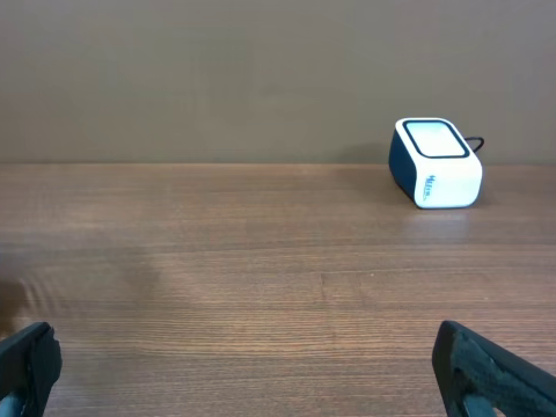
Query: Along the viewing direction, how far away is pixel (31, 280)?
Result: 35.2 cm.
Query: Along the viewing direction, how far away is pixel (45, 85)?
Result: 54.9 cm.
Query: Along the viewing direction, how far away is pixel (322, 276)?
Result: 38.4 cm.
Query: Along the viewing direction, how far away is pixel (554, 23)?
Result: 56.1 cm.
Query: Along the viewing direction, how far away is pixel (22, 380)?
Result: 7.7 cm.
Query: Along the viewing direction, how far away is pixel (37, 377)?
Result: 8.2 cm.
